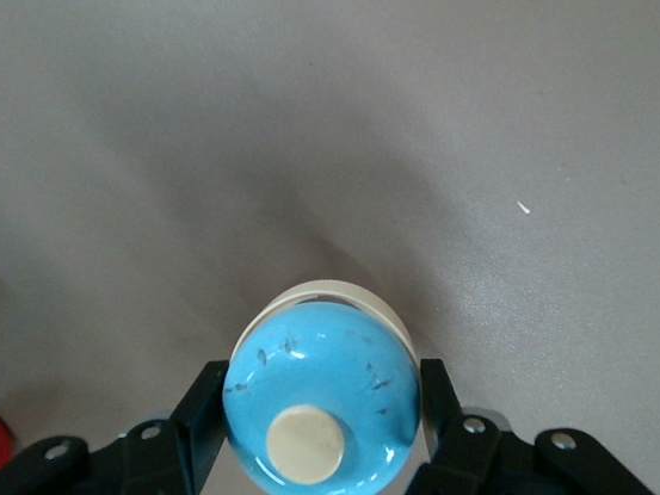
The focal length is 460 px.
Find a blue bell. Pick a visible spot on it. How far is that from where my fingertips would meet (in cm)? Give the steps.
Where the fingertips would meet: pixel (324, 378), depth ≈ 16.4 cm
Blue bell: pixel (322, 403), depth ≈ 11.6 cm
Ahead = object depth - fingertip depth = 11.6 - 16.4 = -4.8 cm
Right of the fingertips ≈ 0.3 cm
Down from the fingertips ≈ -1.1 cm
Total distance = sqrt(ahead^2 + right^2 + down^2) = sqrt((-4.8)^2 + 0.3^2 + (-1.1)^2) = 4.9 cm
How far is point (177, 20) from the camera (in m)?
0.191
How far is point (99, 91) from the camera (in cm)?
19.3
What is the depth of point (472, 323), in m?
0.186
